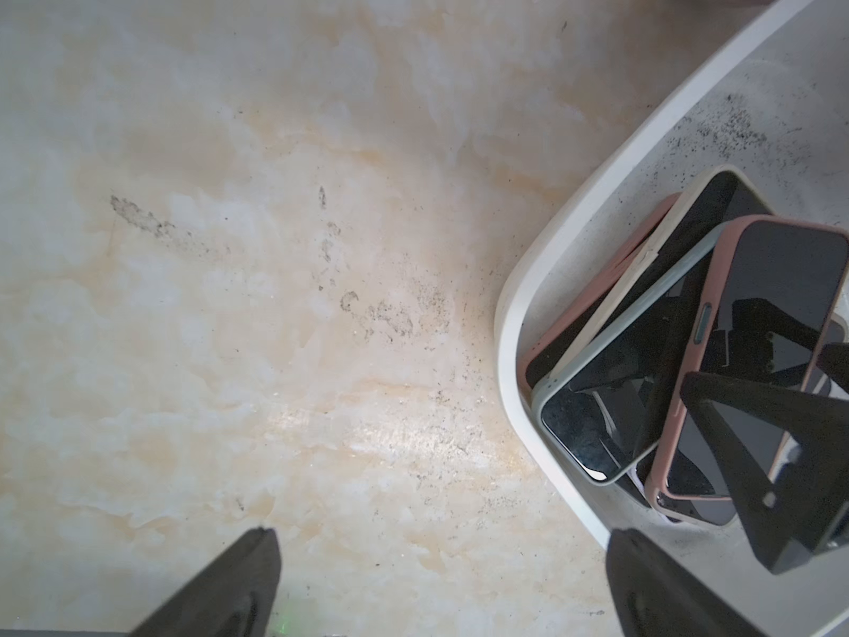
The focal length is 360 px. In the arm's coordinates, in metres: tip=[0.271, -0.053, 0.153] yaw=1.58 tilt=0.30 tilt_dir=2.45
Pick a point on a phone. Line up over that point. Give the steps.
Phone: pixel (778, 264)
Where the gripper would land: (386, 362)
Gap right in the image: about 0.199 m
Gap up in the image: about 0.060 m
Image right, in the arm's axes = (cos(yaw), sin(yaw)) = (cos(1.58), sin(1.58)) = (-0.009, 1.000)
Image up, in the arm's axes = (-sin(yaw), cos(yaw)) = (-1.000, -0.009)
Move = gap right * image right + gap up * image up = 0.199 * (-0.009, 1.000) + 0.060 * (-1.000, -0.009) = (-0.062, 0.198) m
Goal = tip + move = (0.271, -0.053) + (-0.062, 0.198) = (0.209, 0.145) m
Distance to move = sqrt((-0.062)^2 + 0.198^2) = 0.207 m
Lined up before the move (within 0.02 m)? 0.207 >= 0.02, so no
